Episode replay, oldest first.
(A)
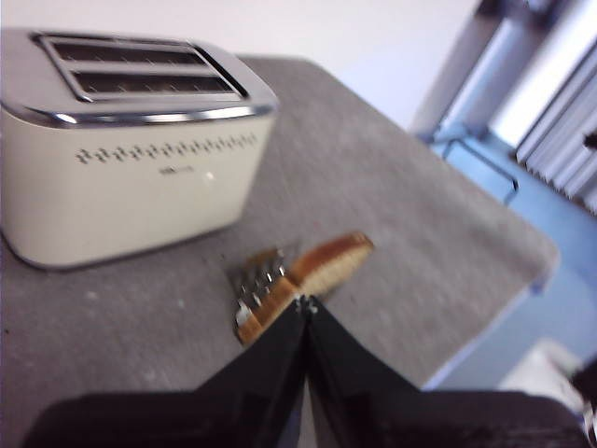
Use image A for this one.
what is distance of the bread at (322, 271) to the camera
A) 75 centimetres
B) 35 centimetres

B

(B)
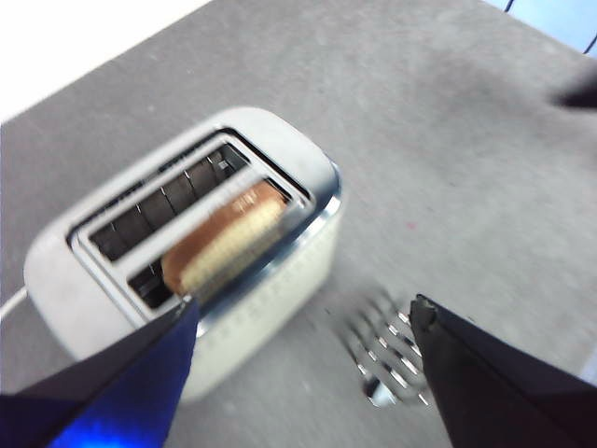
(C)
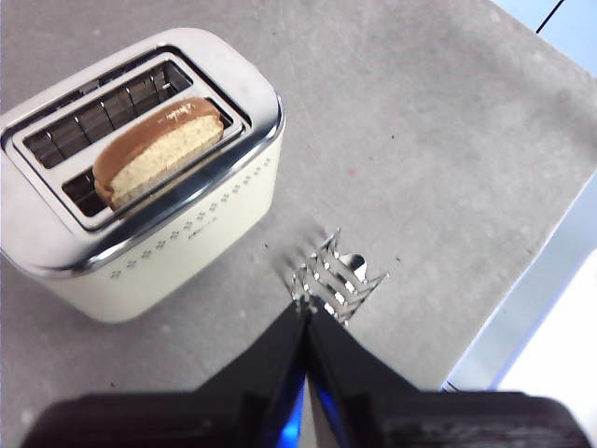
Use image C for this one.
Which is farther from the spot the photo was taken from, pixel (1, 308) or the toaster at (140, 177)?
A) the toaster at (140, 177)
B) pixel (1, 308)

B

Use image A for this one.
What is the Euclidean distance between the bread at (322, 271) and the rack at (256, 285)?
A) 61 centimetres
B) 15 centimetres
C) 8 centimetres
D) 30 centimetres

B

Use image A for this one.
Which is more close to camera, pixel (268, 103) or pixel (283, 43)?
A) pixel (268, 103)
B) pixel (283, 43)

A

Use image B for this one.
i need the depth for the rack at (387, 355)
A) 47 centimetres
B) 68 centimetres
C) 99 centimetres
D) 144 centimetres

A

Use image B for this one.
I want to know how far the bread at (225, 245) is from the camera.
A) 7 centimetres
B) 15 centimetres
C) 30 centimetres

C

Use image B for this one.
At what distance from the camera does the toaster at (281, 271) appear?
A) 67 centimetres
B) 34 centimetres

B

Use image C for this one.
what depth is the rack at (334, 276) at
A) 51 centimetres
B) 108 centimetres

A

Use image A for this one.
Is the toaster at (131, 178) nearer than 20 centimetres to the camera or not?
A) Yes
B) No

B

